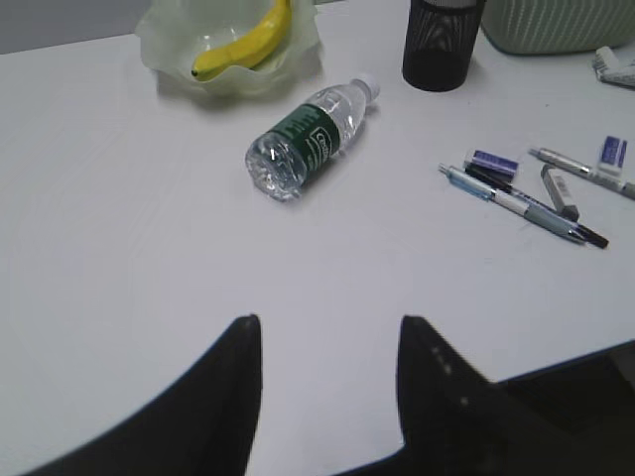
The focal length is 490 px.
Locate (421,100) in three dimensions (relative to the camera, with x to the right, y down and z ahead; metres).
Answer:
(0.120, -0.137, 0.565)

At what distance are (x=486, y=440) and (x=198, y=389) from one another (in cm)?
4.6

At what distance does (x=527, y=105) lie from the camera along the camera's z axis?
0.556 m

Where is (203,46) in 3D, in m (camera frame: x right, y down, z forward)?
(-0.147, -0.225, 0.636)

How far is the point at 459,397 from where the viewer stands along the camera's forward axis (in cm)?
8.1

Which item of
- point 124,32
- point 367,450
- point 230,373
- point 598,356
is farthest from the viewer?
point 124,32

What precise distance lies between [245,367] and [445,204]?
0.395 m

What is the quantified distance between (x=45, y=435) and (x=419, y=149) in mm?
410

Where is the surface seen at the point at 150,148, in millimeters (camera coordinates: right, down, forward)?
(-178, -76, 523)

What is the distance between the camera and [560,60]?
23.94 inches

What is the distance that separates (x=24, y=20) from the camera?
0.613 meters

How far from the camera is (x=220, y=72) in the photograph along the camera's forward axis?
1.747ft

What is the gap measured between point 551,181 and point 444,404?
443mm

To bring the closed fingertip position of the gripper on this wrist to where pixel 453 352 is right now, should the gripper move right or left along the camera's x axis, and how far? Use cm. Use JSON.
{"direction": "right", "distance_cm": 2.4}

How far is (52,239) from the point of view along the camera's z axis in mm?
448

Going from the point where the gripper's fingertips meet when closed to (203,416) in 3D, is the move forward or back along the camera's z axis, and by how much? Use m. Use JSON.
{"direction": "back", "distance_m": 0.044}

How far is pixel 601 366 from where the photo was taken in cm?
40.4

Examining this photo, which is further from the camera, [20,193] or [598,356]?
[20,193]

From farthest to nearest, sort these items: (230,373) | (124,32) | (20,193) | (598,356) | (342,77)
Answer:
(124,32) → (342,77) → (20,193) → (598,356) → (230,373)

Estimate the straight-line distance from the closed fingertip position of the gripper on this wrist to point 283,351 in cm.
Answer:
26.7

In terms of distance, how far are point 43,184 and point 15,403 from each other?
8.75 inches

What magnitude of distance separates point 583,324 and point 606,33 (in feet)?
1.271

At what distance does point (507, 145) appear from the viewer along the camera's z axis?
20.34 inches

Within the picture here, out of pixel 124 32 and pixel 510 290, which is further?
pixel 124 32

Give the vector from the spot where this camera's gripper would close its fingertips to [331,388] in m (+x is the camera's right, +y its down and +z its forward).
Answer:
(0.008, 0.088, 0.239)

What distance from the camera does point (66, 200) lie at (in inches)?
18.80

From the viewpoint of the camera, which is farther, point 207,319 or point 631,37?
point 631,37
